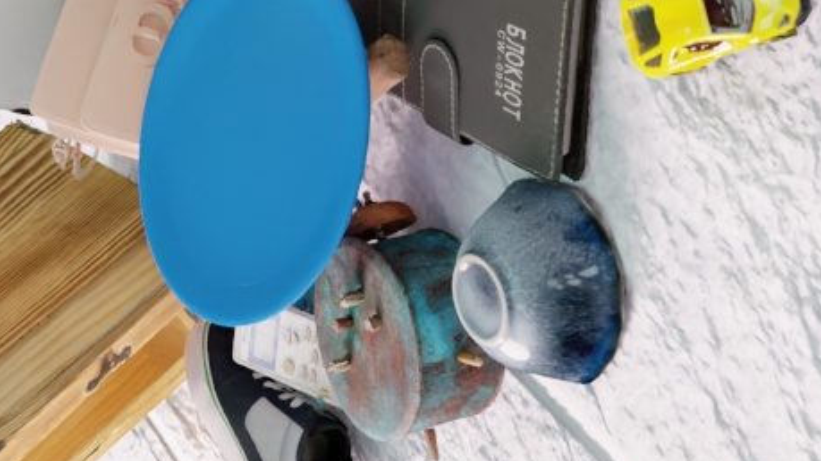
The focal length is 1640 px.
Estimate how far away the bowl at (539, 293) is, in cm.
85.2
